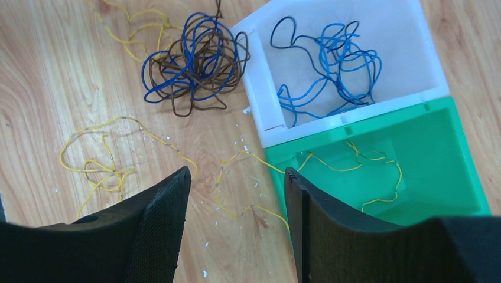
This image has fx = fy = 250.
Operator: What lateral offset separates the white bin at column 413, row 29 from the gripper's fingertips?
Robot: For the white bin at column 413, row 29: 168 millimetres to the right.
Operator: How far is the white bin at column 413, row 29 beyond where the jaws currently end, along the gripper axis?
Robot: 161 millimetres.
